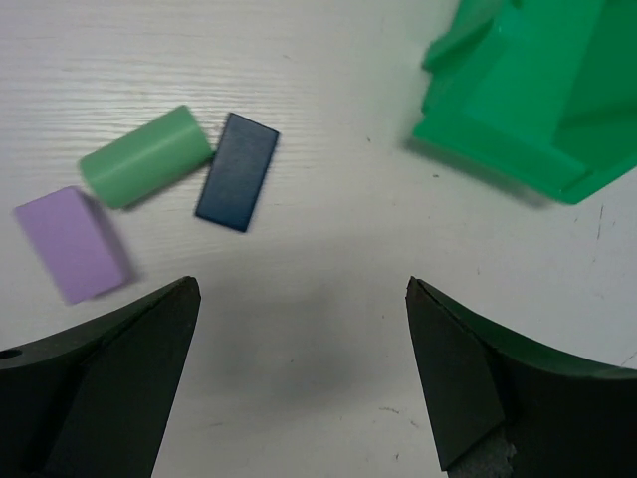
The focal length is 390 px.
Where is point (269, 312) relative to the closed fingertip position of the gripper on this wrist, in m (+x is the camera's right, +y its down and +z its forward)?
(-0.024, 0.024, 0.089)

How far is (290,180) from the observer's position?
232 mm

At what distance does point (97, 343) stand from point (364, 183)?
18.6cm

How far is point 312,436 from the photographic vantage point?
0.26m

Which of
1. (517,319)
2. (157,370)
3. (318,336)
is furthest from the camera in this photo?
(517,319)

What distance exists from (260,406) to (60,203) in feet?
0.53

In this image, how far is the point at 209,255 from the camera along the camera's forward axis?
0.743 feet

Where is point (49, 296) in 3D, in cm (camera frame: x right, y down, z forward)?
(-14.6, 2.8, 20.9)

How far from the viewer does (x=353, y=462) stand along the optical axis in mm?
266

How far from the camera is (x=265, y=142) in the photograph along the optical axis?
21.1 centimetres

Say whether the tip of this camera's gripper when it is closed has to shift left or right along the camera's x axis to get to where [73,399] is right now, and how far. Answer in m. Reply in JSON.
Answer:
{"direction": "left", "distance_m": 0.042}

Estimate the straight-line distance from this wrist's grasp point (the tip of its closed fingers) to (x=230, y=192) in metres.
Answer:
0.09

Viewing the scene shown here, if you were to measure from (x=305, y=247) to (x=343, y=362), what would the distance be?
0.08 m

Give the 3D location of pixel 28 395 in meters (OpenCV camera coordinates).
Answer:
(-0.048, 0.025, 0.064)

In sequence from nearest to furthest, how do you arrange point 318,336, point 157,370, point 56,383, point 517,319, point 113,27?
1. point 56,383
2. point 157,370
3. point 113,27
4. point 318,336
5. point 517,319

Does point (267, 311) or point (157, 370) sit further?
point (267, 311)

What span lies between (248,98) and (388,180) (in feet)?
0.32

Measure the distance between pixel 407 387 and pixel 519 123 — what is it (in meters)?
0.20

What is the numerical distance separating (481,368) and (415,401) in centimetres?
20.8

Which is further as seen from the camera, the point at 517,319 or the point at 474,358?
the point at 517,319

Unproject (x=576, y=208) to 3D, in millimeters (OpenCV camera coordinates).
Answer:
(190, -27, 284)

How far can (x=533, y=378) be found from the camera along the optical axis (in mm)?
63

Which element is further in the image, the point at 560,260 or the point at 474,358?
the point at 560,260

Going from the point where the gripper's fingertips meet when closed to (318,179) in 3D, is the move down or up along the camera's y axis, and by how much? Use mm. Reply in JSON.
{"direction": "up", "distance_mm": 56}

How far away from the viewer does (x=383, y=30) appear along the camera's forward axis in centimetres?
23.4

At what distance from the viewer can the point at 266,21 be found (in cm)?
21.8

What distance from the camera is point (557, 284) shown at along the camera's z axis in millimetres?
288
